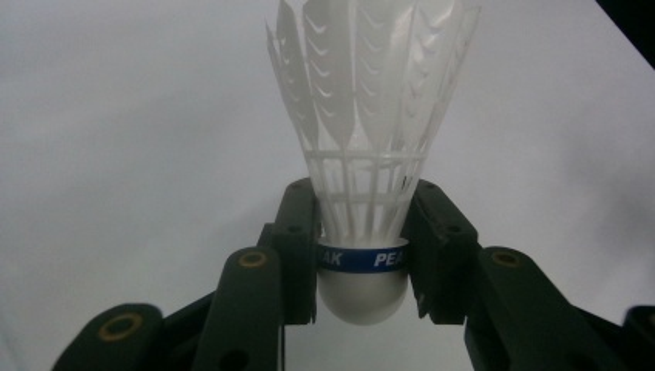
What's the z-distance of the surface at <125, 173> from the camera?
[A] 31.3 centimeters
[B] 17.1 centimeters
[B] 17.1 centimeters
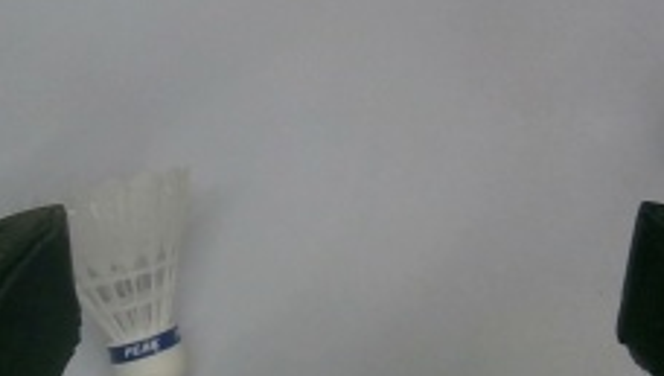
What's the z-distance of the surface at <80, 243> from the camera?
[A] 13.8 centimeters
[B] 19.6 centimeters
[B] 19.6 centimeters
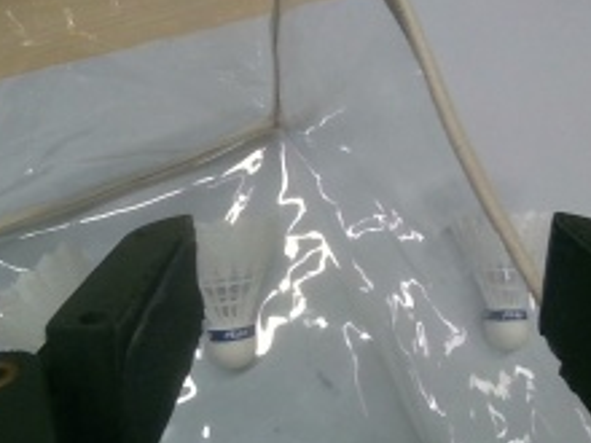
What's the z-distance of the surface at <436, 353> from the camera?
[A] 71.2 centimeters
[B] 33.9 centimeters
[B] 33.9 centimeters
